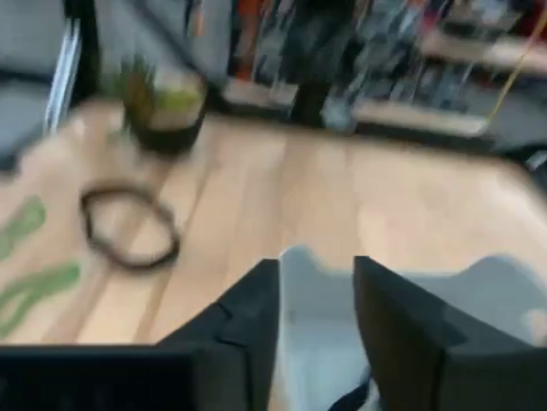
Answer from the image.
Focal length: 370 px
**Please give distance of the spot at column 52, row 96 from the spot at column 49, row 193.
(1) 0.21 m
(2) 0.57 m
(3) 0.34 m**
1

**Depth-wise, which is further back, the spot at column 260, row 347 or the spot at column 49, row 193?
(1) the spot at column 260, row 347
(2) the spot at column 49, row 193**
2

**Could you tell me how far apart the spot at column 260, row 347 and the spot at column 78, row 88 really are?
(1) 1.86 m
(2) 1.06 m
(3) 0.61 m**
3

